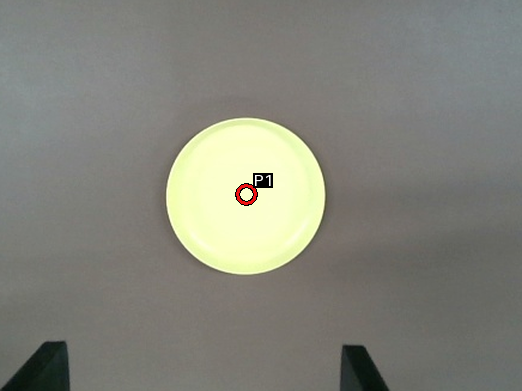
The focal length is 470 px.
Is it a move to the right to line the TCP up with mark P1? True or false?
true
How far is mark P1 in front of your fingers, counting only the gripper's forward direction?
388 millimeters
